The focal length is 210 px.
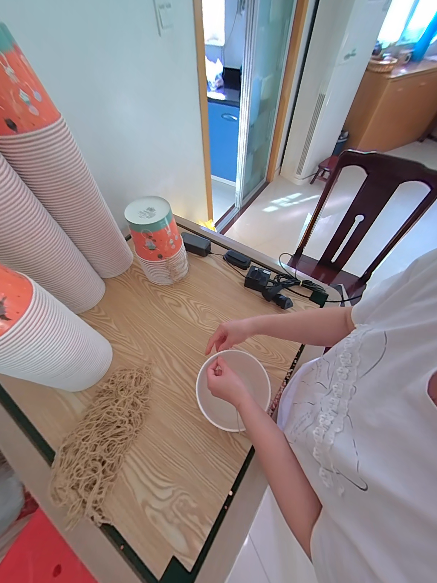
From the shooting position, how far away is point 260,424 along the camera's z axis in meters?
0.388

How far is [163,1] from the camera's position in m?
0.761

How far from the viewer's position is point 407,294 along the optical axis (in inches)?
10.86

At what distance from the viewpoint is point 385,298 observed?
315 millimetres

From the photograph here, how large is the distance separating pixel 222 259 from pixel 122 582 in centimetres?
83.1

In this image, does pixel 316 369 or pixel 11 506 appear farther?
pixel 11 506

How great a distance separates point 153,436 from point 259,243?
6.507ft

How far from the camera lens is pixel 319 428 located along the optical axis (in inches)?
11.06

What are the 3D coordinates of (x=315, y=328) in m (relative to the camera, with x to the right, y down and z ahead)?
(0.211, 0.080, 0.460)

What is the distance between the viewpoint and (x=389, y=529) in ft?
0.573

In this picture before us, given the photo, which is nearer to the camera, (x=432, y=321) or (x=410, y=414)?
(x=410, y=414)

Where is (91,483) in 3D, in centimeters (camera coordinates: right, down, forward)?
(-27.5, 41.3, 45.5)

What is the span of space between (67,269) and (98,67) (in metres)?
1.032

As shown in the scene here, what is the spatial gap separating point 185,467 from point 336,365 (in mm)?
430

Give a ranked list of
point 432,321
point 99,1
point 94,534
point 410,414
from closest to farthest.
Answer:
point 410,414 → point 432,321 → point 94,534 → point 99,1

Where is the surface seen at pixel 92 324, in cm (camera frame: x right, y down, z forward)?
(-41.2, 10.9, 69.2)

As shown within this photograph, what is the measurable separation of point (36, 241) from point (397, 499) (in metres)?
0.738

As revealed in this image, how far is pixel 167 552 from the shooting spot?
42.3 cm

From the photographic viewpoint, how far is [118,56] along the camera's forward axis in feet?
3.040

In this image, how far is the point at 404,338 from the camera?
0.247 metres

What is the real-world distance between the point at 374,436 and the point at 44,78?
1.744m

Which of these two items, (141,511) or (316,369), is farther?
(141,511)

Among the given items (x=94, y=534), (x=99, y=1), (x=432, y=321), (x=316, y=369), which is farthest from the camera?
(x=99, y=1)
